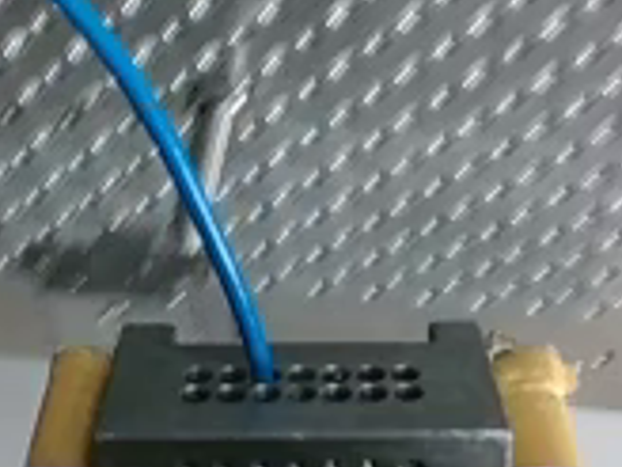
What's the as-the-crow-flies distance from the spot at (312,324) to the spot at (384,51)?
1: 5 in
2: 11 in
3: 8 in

1

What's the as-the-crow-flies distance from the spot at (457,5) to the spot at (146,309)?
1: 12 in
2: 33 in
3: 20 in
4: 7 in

4

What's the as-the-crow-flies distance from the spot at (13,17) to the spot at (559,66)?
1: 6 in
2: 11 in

1

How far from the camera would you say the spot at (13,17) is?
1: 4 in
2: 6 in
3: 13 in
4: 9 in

3

